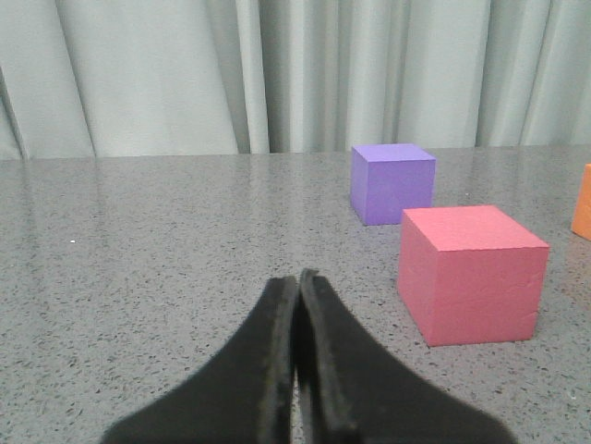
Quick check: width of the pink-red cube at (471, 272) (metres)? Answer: Approximately 0.086 m.
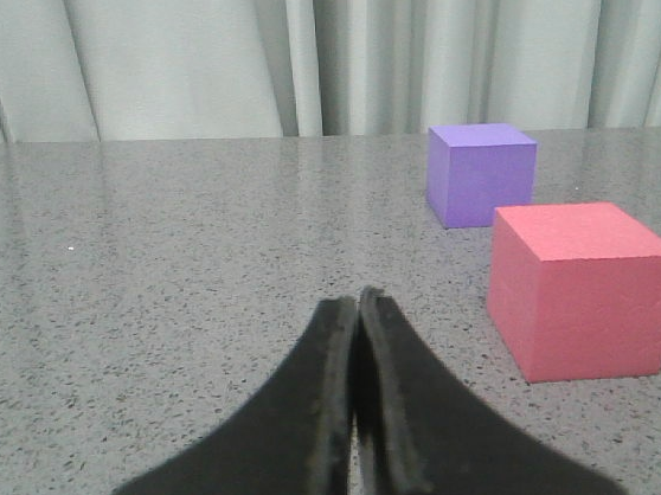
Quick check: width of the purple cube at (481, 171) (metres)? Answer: Approximately 0.081 m.
